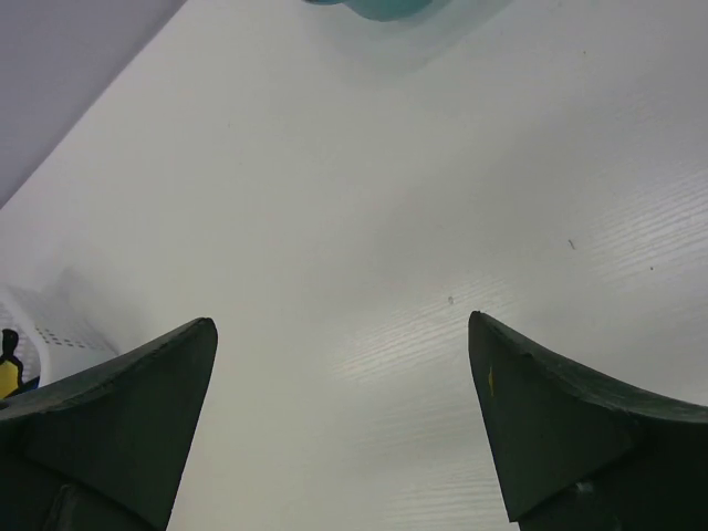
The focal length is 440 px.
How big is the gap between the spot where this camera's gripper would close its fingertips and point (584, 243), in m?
0.20

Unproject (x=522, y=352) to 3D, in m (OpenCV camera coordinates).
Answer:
(0.040, 0.020, 0.104)

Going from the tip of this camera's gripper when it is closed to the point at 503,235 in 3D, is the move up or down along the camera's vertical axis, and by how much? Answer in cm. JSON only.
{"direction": "up", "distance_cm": 4.3}

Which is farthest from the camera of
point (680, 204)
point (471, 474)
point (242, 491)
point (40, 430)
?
point (242, 491)

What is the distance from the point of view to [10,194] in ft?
2.55

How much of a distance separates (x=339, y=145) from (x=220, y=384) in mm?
271

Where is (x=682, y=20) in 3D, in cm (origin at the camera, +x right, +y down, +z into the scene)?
(19.5, -14.9, 26.0)

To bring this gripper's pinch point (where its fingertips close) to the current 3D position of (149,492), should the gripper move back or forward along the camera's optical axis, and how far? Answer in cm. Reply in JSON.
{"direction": "back", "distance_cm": 4.8}

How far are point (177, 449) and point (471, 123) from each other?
294 millimetres

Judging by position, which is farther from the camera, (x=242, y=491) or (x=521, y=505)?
(x=242, y=491)

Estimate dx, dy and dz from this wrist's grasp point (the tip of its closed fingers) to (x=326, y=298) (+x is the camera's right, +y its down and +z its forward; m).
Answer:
(-0.021, 0.007, 0.238)

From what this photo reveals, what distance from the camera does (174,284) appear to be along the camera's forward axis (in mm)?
510

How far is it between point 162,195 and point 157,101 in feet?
0.41

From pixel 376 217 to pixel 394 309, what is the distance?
7.8 centimetres

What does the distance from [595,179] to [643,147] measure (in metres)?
0.03

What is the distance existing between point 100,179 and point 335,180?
0.42m

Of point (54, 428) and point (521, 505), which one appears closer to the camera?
point (54, 428)

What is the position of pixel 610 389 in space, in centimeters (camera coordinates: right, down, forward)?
(4.8, 2.3, 8.2)

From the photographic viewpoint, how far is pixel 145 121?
0.56m

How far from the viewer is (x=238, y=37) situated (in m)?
0.47

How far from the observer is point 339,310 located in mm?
380

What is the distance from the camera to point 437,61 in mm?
345

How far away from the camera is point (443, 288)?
0.33m

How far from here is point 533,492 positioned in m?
0.10

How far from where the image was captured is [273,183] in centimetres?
43.2

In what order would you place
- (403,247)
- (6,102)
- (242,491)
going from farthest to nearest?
(6,102)
(242,491)
(403,247)

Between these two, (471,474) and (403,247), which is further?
(403,247)
